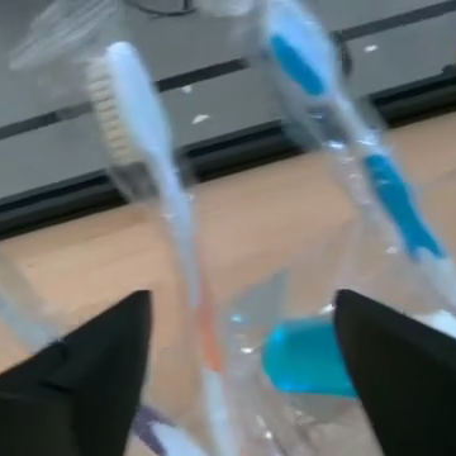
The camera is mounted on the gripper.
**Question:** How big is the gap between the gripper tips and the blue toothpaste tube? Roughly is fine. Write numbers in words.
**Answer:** seventy-six millimetres

